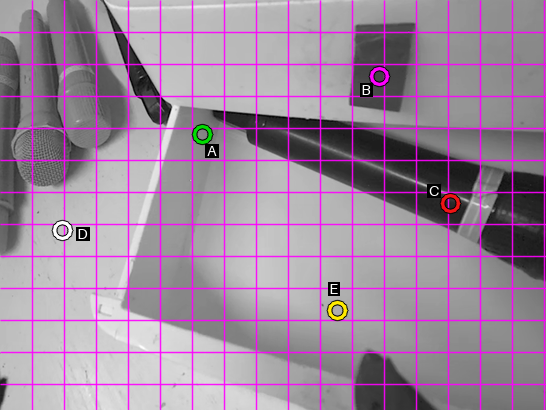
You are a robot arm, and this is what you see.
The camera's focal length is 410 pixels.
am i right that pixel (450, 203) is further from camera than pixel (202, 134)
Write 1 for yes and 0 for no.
0
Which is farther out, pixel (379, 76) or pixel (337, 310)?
Pixel (337, 310)
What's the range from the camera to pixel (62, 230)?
About 30.9 centimeters
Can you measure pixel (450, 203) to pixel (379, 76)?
About 8.6 centimeters
